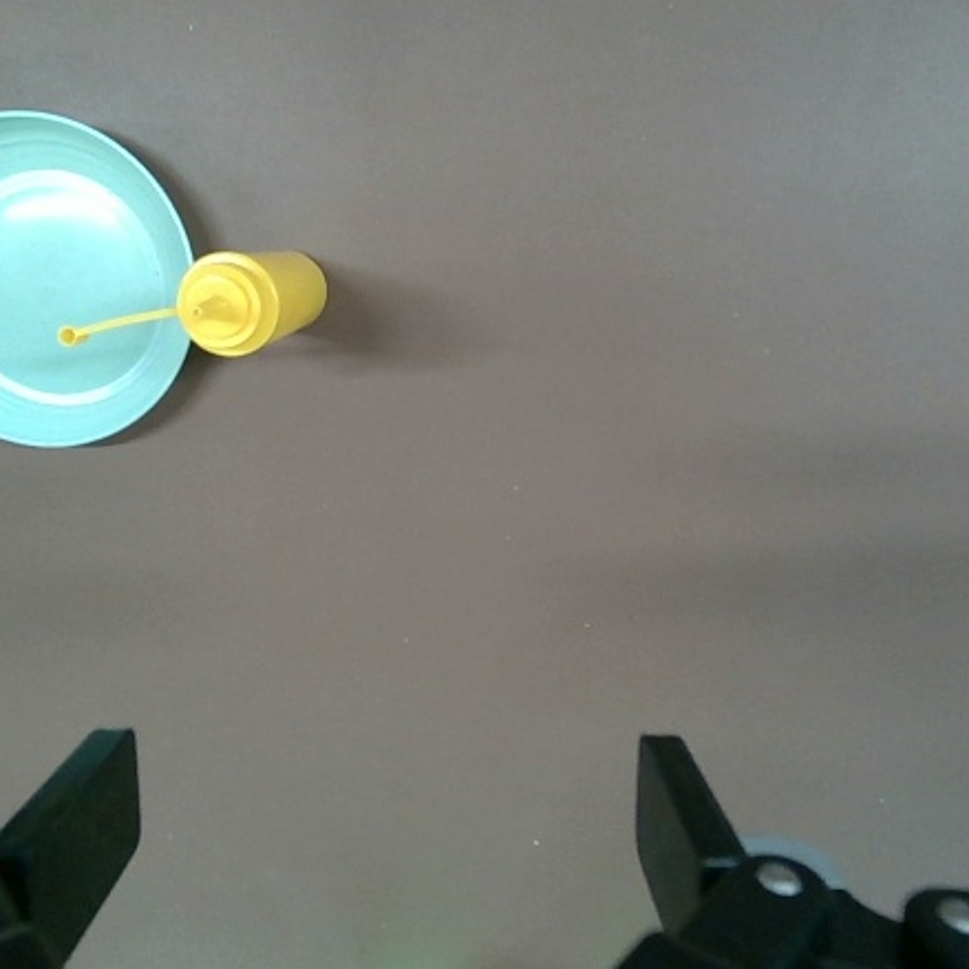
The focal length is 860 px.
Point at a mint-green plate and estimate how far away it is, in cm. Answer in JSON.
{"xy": [27, 228], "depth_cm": 52.1}
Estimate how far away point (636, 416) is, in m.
0.533
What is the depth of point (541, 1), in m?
0.484
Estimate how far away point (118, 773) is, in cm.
14.3
